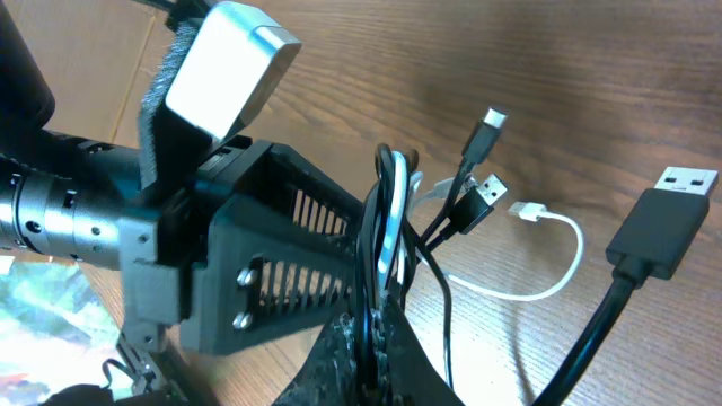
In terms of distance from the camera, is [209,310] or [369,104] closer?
[209,310]

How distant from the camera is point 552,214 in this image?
10.72 inches

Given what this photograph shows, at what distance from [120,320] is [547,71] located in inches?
29.93

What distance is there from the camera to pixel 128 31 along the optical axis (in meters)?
0.785

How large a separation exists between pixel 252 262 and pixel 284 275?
0.014m

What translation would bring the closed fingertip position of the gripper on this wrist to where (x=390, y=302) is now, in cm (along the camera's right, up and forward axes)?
(0.8, 1.1, -0.9)

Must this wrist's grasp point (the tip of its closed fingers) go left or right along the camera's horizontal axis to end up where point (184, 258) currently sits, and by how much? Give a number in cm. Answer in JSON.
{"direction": "left", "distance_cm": 6.1}

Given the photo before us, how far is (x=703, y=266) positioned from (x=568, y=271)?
0.072 meters

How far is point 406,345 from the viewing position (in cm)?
6.8

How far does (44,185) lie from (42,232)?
0.019 m

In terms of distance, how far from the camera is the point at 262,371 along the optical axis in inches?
16.75

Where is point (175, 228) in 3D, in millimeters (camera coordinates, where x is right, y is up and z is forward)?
(-64, -10, 128)

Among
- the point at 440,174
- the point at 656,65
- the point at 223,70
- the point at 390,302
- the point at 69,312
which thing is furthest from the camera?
the point at 69,312

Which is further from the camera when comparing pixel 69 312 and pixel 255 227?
pixel 69 312

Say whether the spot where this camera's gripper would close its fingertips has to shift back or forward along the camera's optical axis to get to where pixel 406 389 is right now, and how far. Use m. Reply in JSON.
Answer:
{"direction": "back", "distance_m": 0.040}

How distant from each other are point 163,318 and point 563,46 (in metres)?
0.327

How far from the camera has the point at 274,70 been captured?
13.0 centimetres

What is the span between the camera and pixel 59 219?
144 millimetres

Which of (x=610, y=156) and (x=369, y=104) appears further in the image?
(x=369, y=104)

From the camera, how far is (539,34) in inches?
11.87

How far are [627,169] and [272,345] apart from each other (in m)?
0.383

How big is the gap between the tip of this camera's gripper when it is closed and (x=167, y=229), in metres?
0.075

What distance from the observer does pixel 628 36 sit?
0.263m

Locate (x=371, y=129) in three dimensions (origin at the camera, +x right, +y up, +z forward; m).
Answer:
(0.015, 0.077, 0.389)

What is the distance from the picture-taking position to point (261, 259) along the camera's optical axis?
131 mm

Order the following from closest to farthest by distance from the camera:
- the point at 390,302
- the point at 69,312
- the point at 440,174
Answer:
1. the point at 390,302
2. the point at 440,174
3. the point at 69,312

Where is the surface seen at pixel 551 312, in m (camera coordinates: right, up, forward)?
(0.140, -0.081, 0.263)
